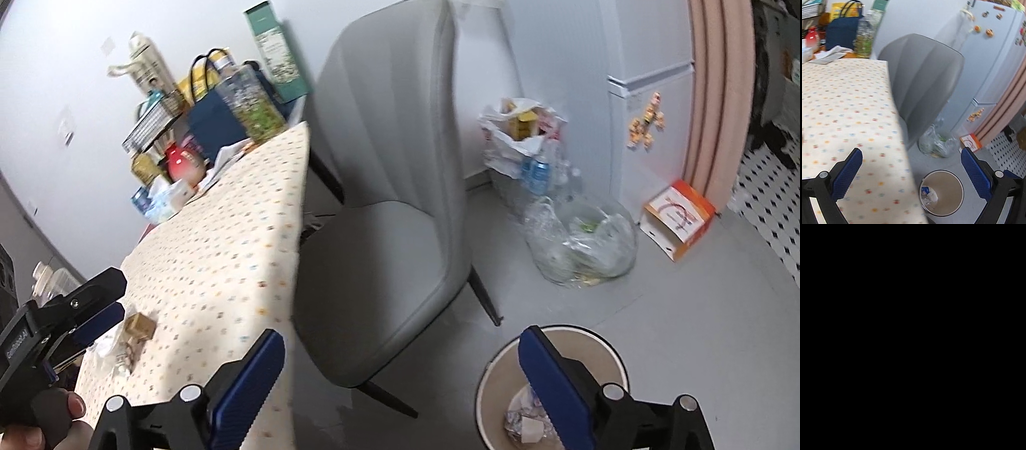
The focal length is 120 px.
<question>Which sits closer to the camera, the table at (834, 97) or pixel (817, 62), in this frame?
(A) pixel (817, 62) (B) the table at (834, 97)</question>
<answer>(B) the table at (834, 97)</answer>
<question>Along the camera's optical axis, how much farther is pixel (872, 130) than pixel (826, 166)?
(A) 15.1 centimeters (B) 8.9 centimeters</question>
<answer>(B) 8.9 centimeters</answer>
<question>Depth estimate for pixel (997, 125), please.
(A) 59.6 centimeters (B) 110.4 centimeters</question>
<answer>(B) 110.4 centimeters</answer>
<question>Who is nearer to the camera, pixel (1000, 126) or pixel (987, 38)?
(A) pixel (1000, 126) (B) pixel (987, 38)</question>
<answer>(B) pixel (987, 38)</answer>
